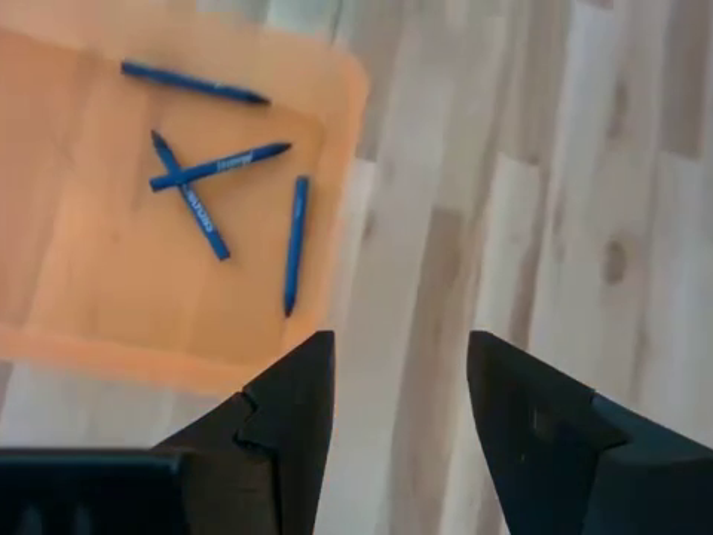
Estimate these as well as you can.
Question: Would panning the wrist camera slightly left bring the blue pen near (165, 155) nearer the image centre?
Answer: yes

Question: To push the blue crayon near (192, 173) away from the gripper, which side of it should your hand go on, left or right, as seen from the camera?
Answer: right

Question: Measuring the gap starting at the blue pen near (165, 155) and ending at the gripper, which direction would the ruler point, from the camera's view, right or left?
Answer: right

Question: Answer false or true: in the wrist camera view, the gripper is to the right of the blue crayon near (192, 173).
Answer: true

